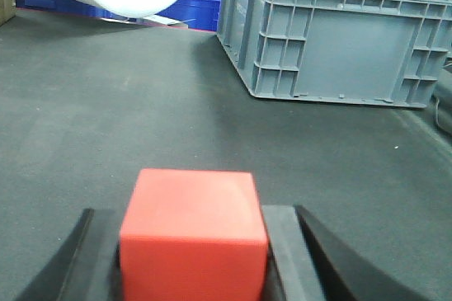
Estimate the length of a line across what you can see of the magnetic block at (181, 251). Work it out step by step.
Real span ≈ 3.1 cm
Edge pixels: (120, 251), (266, 251)
Span in the image = 266 - 120 = 146 px
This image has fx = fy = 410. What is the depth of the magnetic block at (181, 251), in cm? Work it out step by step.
Depth = focal length * real span / span in the image = 410 * 3.1 / 146 = 8.7 cm
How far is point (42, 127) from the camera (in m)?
0.665
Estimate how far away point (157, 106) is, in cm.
79.0
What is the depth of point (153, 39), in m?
1.215
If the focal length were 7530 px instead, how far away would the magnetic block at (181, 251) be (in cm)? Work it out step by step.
Depth = focal length * real span / span in the image = 7530 * 3.1 / 146 = 159.9 cm
